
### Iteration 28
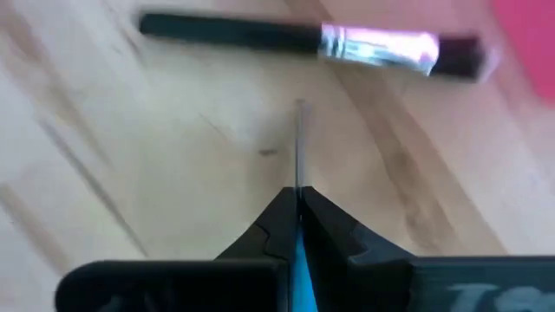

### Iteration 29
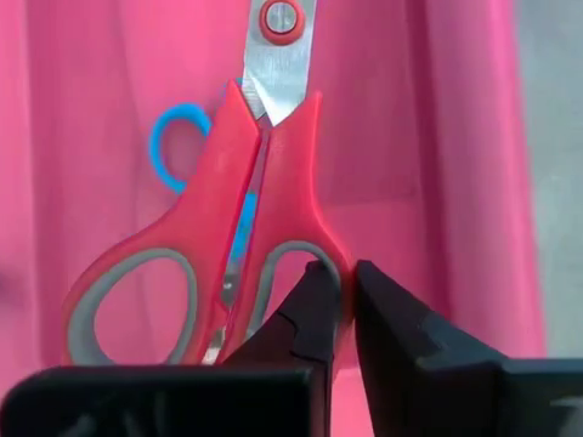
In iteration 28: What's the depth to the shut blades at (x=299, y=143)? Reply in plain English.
I'd estimate 12.6 cm.
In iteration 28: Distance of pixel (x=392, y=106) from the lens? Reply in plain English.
Estimated at 12.2 cm.
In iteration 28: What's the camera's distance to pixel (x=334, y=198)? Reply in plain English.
Around 13.0 cm.
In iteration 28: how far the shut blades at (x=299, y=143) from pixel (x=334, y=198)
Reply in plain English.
About 3.0 cm apart.
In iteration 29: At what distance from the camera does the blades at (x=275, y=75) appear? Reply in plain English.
10.0 cm or so.
